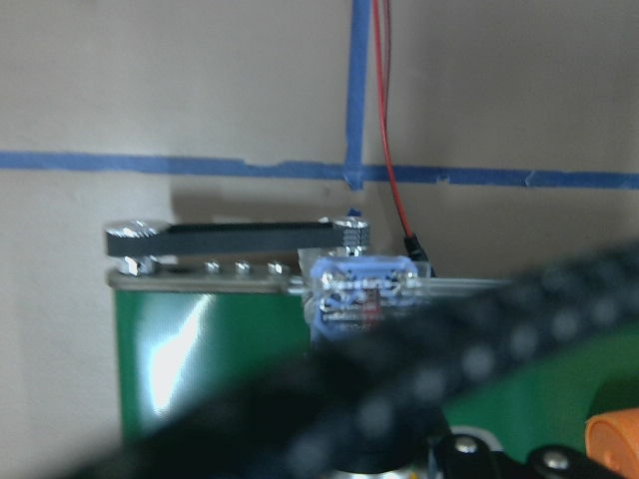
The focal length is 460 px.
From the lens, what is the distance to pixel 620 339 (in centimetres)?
20.8

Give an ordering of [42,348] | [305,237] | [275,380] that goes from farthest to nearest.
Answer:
[42,348]
[305,237]
[275,380]

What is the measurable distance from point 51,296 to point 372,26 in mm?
241

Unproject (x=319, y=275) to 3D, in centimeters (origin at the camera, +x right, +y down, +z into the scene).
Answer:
(-0.1, 1.4, 18.7)

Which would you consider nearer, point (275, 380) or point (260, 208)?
point (275, 380)

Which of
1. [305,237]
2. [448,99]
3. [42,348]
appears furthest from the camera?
[42,348]

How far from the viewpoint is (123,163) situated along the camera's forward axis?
0.850 ft

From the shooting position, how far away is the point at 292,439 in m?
0.101

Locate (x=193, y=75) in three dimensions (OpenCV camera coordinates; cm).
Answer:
(-7.0, -9.0, 25.0)

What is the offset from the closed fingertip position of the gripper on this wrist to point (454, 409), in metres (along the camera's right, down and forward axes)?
(0.046, 0.016, 0.043)

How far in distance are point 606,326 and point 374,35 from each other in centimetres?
18.6

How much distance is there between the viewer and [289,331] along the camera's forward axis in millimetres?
208

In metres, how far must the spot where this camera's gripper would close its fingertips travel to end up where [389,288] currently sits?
0.046

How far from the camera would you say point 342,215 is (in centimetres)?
27.2

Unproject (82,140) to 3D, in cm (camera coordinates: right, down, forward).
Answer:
(-13.2, -5.6, 25.5)

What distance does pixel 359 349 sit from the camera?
122mm

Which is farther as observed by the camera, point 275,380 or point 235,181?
point 235,181

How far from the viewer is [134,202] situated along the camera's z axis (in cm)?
26.4

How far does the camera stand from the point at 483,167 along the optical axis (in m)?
0.270

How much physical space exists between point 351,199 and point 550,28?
0.144 m

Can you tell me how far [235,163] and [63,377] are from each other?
0.564 ft

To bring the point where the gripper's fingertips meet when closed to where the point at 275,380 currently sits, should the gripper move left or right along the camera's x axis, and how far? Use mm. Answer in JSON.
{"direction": "left", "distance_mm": 24}

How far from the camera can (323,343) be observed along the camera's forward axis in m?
0.127

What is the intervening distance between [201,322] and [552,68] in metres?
0.233

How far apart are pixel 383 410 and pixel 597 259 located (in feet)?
0.284

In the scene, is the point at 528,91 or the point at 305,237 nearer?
the point at 305,237

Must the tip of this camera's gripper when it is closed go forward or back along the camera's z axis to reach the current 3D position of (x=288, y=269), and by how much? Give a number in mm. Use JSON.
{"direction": "forward", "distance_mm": 57}
